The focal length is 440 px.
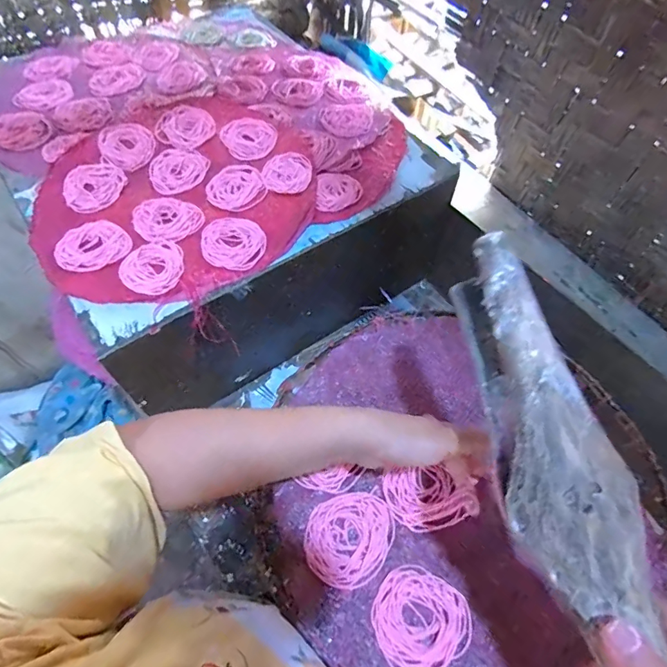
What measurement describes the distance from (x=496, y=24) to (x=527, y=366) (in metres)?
0.671

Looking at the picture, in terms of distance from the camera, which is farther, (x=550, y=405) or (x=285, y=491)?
(x=285, y=491)

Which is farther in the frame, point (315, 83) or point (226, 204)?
point (315, 83)

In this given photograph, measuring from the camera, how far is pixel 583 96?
613 millimetres

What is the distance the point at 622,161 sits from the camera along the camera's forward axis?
1.997 feet

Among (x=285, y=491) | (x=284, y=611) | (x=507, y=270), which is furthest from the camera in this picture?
(x=285, y=491)

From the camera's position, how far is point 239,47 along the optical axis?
2.493 ft

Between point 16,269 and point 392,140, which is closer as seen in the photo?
point 392,140

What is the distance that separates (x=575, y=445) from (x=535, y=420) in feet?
0.078

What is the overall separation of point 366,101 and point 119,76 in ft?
1.242

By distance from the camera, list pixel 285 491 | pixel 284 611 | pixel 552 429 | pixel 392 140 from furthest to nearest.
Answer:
pixel 392 140 > pixel 285 491 > pixel 284 611 > pixel 552 429

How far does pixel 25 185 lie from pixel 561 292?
778 mm

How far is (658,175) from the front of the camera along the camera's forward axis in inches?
22.70

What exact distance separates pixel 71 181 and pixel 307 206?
296mm

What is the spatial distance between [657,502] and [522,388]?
28.9 centimetres

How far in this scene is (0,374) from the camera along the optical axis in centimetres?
125.3

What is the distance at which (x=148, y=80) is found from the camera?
67.8cm

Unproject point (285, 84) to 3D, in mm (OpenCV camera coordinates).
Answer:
(-75, -392, 694)

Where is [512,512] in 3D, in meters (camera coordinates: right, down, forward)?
(0.101, 0.101, 0.245)

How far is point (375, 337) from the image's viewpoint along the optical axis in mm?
504

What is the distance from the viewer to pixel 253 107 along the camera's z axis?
658 millimetres

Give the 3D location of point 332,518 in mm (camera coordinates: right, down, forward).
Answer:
(-1, 169, 397)

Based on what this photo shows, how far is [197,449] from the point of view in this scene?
1.069 feet
